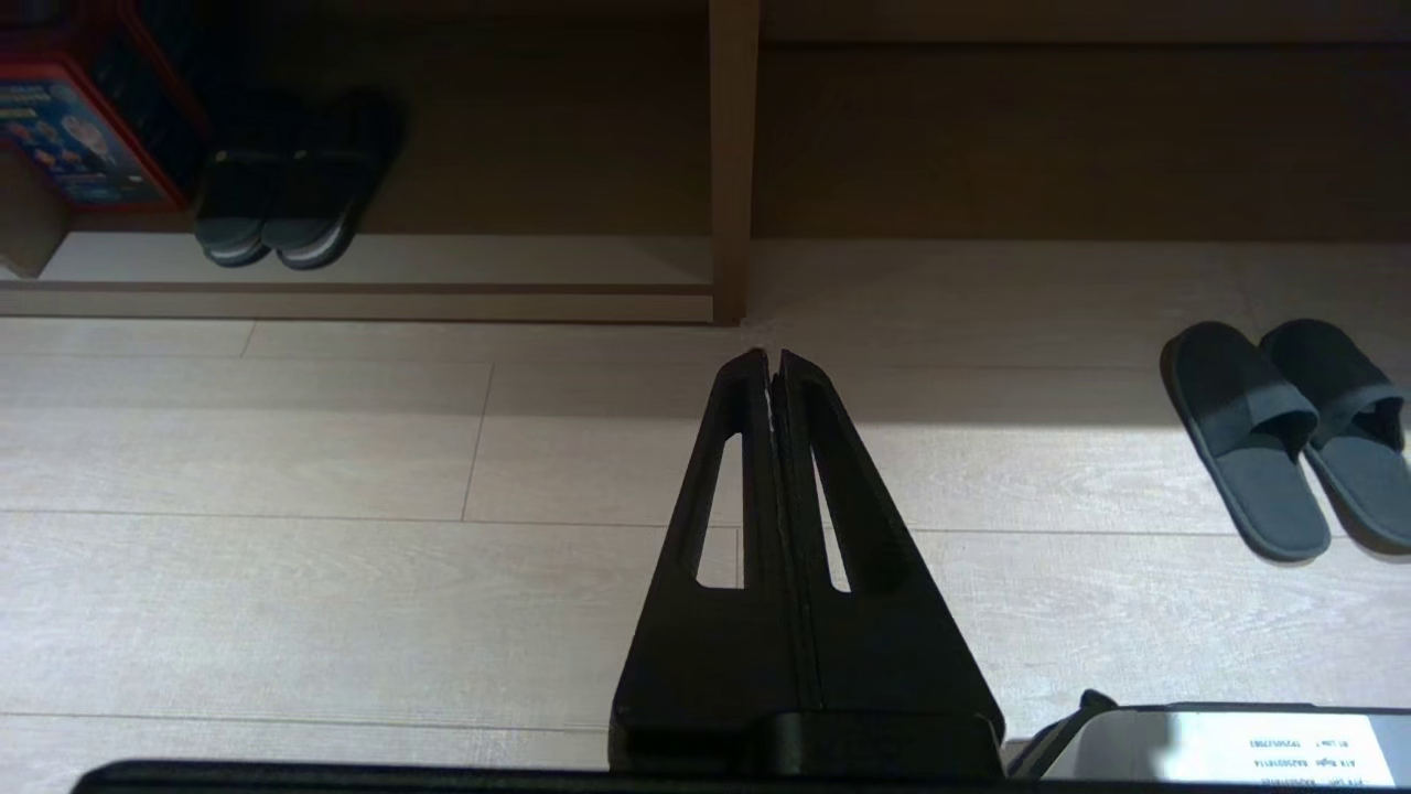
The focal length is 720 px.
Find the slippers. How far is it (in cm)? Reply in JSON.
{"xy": [1284, 441], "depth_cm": 75.2}
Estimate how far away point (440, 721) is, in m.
0.66
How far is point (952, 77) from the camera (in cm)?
105.8
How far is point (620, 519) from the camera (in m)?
0.75
